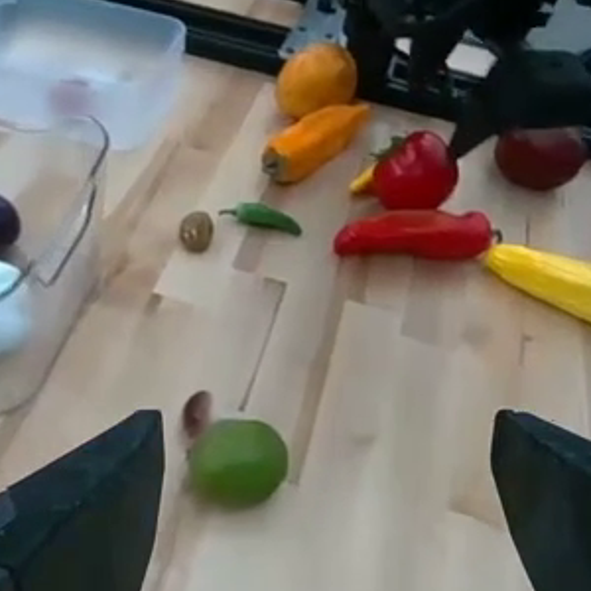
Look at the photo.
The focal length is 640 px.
Does reaching the green lime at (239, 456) with the camera take a longer move than reaching the fruit at (318, 71)?
no
If you rotated this photo by 180 degrees, would the green lime be the higher of the two, compared with the fruit at (318, 71)?
yes
To make 'the fruit at (318, 71) is ___ the camera than the green lime' true, which would you put in the blank, farther from or closer to?
farther from
